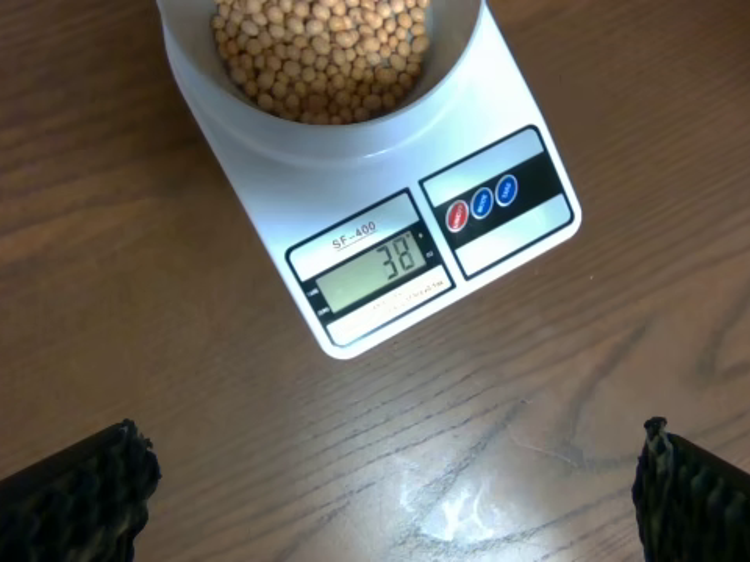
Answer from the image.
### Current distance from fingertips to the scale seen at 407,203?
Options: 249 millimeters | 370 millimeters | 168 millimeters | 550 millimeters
168 millimeters

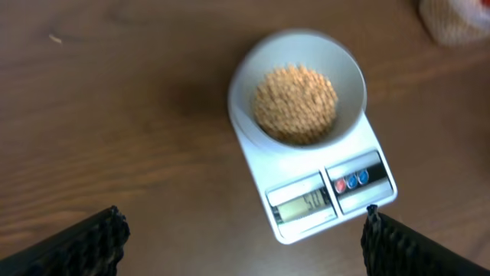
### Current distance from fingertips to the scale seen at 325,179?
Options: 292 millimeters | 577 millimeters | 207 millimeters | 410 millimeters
207 millimeters

